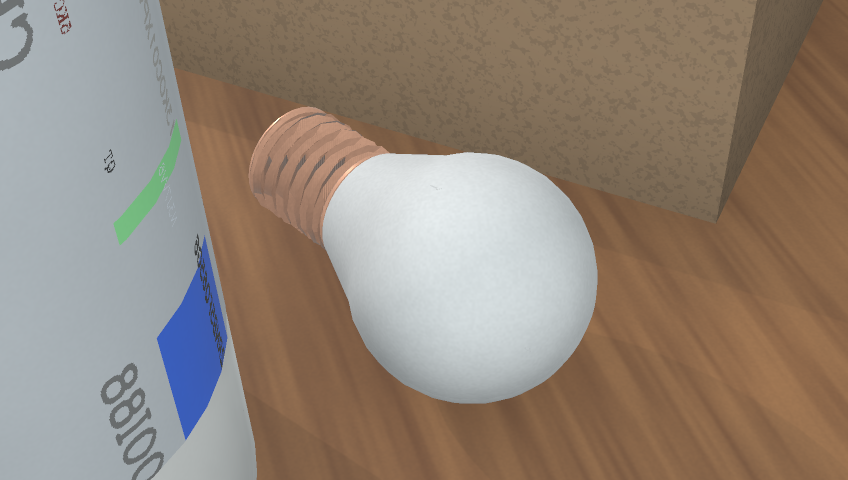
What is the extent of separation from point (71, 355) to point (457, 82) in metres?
0.154

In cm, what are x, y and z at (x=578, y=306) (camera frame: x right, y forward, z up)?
(2.9, 22.0, -1.2)

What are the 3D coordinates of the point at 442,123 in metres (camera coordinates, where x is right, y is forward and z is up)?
(0.005, 0.301, 0.030)

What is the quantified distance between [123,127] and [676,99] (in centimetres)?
14.8

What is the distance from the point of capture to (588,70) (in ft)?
0.883

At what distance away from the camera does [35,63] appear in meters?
0.133

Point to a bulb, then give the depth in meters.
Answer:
(437,255), 0.211 meters

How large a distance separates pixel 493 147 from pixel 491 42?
3.1 cm

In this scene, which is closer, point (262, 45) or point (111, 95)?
point (111, 95)

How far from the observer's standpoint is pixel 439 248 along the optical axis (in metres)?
0.211

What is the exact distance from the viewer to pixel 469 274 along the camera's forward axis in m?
0.210

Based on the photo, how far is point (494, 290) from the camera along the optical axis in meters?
0.210

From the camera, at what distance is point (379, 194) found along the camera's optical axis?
22.8cm

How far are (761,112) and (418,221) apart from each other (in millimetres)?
122

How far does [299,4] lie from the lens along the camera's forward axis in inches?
11.73

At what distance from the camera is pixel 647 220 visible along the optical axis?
282mm

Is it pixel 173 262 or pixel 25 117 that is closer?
pixel 25 117

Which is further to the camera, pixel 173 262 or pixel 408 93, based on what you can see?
pixel 408 93
